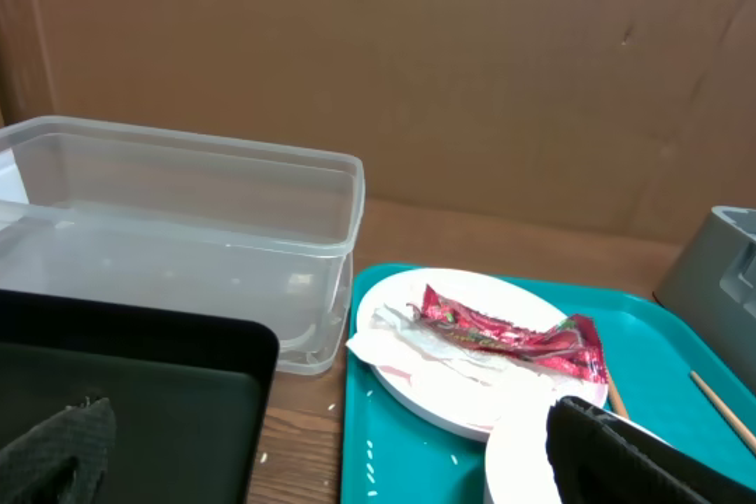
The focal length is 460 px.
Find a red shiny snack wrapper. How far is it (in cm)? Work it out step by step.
Location: (563, 349)
Endpoints: (422, 306), (602, 352)
Size in pixels = √((602 - 422)² + (352 - 306)²) = 186 px
Real size ≈ 13.0 cm
Distance from the camera = focal length × real size / size in pixels = 460 × 13.0 / 186 = 32.2 cm
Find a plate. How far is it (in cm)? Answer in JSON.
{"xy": [433, 396], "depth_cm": 29.1}
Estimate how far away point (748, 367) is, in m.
0.359
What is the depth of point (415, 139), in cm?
58.1
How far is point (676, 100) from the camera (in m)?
0.520
